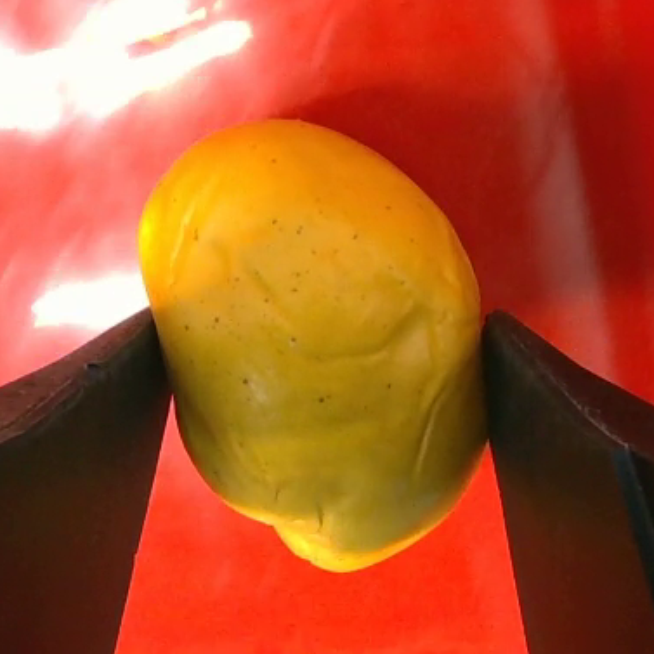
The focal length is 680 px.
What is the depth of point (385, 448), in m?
0.116
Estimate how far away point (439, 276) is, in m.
0.118
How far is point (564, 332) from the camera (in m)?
0.175
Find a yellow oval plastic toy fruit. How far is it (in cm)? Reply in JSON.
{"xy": [304, 330], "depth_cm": 11.1}
